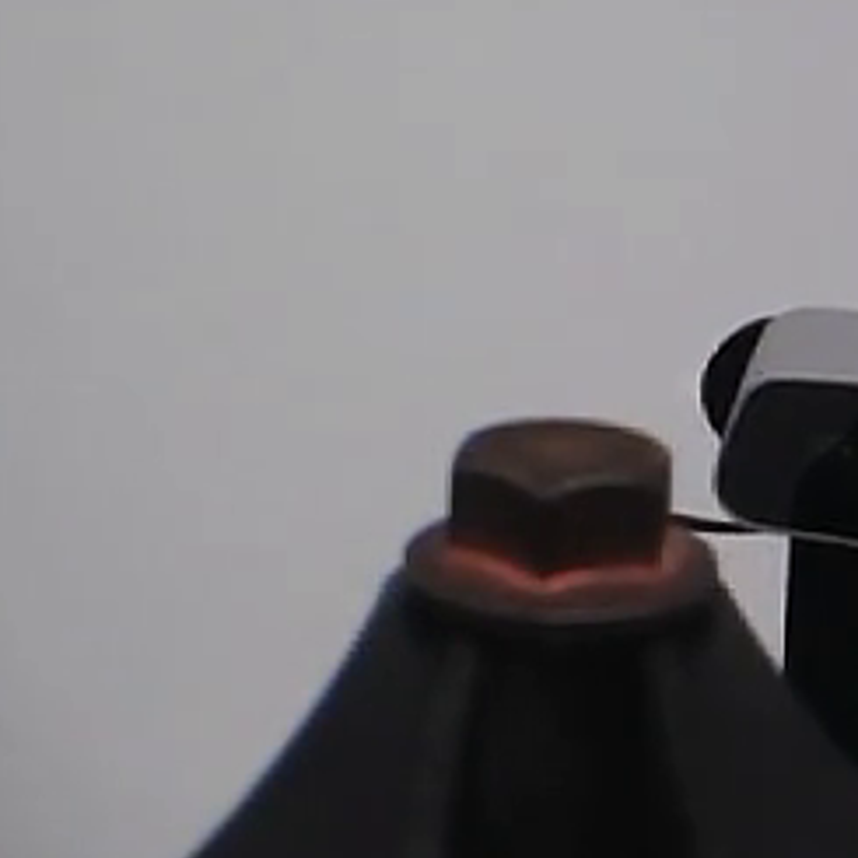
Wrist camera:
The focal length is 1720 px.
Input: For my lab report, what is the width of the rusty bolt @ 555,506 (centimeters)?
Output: approximately 1.4 cm
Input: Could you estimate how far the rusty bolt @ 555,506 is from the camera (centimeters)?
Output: approximately 10.6 cm
